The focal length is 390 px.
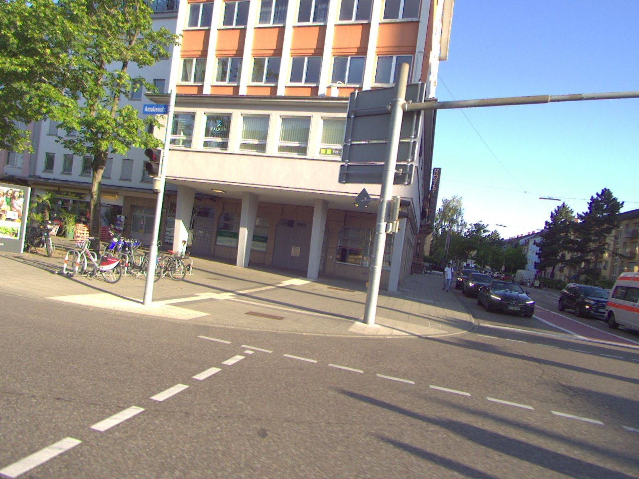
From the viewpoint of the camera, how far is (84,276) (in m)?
10.6

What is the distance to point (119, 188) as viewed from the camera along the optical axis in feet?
90.5

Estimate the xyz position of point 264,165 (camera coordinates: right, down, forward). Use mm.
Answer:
(-2627, -3378, 18746)

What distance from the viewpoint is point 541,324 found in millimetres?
15959

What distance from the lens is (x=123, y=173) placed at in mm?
29223

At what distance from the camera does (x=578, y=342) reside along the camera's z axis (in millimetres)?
12047

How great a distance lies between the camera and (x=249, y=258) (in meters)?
22.1

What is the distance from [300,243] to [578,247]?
178 feet

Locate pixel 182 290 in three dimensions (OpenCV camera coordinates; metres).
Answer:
(-3.97, 1.43, 11.13)

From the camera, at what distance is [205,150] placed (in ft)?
64.1

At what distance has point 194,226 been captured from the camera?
27334mm

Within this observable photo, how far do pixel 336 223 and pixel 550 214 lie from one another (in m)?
73.0

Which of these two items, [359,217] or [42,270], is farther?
[359,217]

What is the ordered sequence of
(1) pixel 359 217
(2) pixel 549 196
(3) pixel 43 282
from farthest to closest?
(2) pixel 549 196 → (1) pixel 359 217 → (3) pixel 43 282

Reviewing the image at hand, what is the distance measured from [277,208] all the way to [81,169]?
671 inches

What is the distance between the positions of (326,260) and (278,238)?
11.5 ft

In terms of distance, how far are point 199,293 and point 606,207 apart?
226 feet

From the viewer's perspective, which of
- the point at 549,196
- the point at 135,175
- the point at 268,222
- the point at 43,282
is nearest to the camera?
the point at 43,282

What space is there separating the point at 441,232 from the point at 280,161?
61.1 meters

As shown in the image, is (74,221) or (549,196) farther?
(549,196)

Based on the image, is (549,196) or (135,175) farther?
(549,196)

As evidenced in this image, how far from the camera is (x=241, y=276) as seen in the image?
1796cm

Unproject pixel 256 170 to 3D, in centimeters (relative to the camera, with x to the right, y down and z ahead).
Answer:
(-302, -316, 1881)
